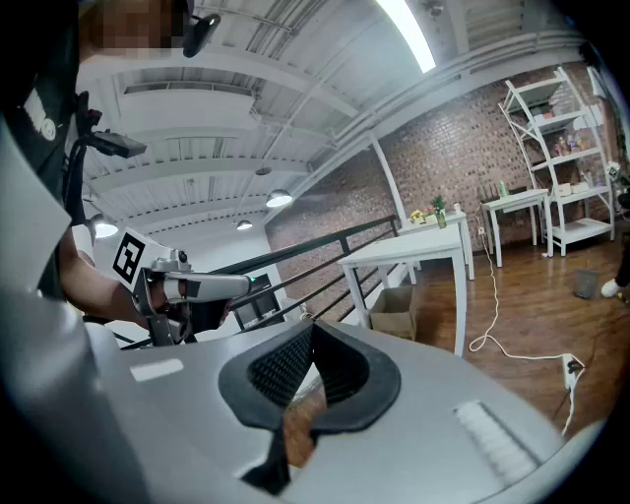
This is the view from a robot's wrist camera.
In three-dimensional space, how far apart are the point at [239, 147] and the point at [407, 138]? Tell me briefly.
Somewhere around 2.86 meters.

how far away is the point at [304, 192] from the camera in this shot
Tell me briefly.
Looks like 3.90 meters.

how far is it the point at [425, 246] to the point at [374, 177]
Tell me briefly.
They're about 2.33 meters apart.

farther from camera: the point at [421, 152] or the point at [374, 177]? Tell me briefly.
The point at [374, 177] lies farther out.

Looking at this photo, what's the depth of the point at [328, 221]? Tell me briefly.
Maybe 3.58 meters.

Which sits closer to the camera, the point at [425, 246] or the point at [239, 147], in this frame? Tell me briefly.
That's the point at [425, 246].

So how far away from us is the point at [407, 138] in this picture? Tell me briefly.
The depth is 1.90 meters.

